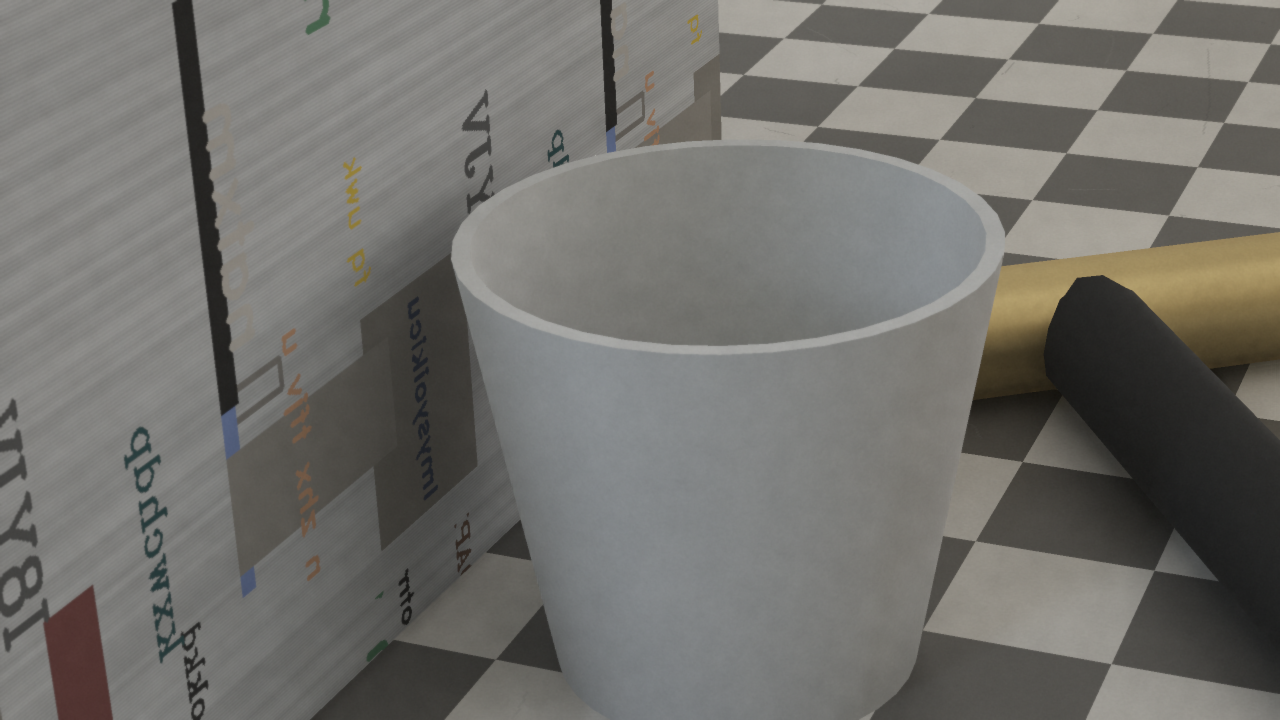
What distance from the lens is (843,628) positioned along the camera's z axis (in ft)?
1.349

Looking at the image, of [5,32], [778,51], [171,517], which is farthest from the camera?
[778,51]

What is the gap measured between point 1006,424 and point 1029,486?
0.027 meters

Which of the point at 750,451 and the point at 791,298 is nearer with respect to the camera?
the point at 750,451

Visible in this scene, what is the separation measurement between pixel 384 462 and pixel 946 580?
0.343 ft

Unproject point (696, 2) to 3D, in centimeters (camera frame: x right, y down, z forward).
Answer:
(1.2, -7.3, 52.7)

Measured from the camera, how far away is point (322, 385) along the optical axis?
41.8 centimetres

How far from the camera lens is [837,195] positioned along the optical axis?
0.450 meters

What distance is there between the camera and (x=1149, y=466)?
1.542ft

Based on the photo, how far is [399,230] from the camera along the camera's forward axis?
0.432 m

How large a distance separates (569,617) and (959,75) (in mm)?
330

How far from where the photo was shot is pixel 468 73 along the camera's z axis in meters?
0.445

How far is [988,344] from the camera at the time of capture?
51.6cm

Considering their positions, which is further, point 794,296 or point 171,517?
point 794,296

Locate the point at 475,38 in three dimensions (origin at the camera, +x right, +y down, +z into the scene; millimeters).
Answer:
(-28, -56, 446)

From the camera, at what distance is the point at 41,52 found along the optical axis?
1.116 feet

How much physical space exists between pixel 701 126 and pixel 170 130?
0.189 meters

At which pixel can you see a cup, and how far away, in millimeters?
[734,458], 386 millimeters
